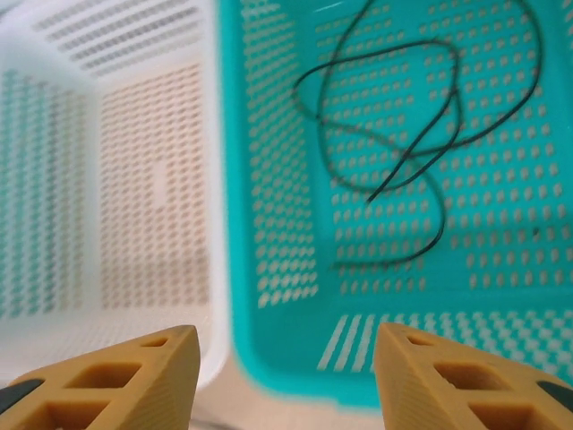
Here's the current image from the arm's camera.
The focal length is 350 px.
Query: Would the gripper have to move left or right to meet the teal basket at (492, 288)? Tell me briefly.
Result: Right, as far as I can tell.
Query: What's the lateral misalignment of the white basket at (114, 254) relative to the jaws? Tell me briefly.
Result: Best guess: 19.3 centimetres left.
Query: camera to the white basket at (114, 254) distance pls
Tell me briefly.
Result: Looks like 39.0 centimetres.
